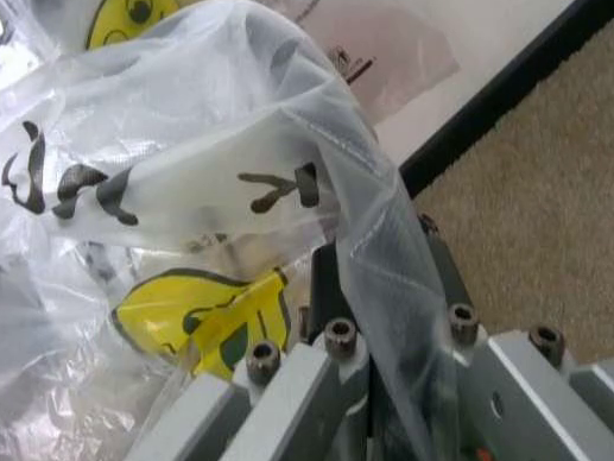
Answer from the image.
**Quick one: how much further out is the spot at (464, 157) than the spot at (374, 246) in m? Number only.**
0.409

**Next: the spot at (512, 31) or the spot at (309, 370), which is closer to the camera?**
spot at (309, 370)

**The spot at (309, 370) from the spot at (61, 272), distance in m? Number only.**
0.115

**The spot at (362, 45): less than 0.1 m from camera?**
no

